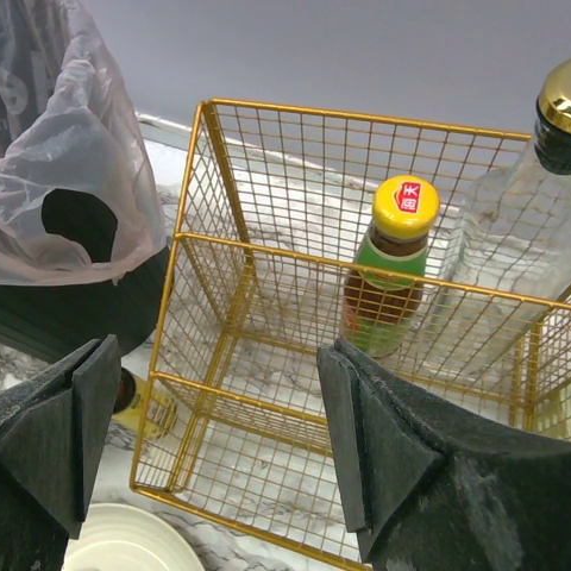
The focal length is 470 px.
Input: Is the horizontal gap from the yellow-capped bottle at 380,303 to the left edge bigger than half the image width?
Output: yes
Input: If you read the image row by row starting at the top edge, which of the yellow-capped bottle at 380,303 or the yellow cap at 406,202 comes up first?
Output: the yellow cap
Input: Which side of centre, left or right, is the only one the yellow cap at 406,202 is present in?
Output: right
Input: If this photo were turned upside down, which would then appear lower in it: the yellow cap at 406,202 or the yellow-capped bottle at 380,303?
Output: the yellow cap
Input: Would cropping away the left half of the photo leave the yellow-capped bottle at 380,303 in it?
Output: yes
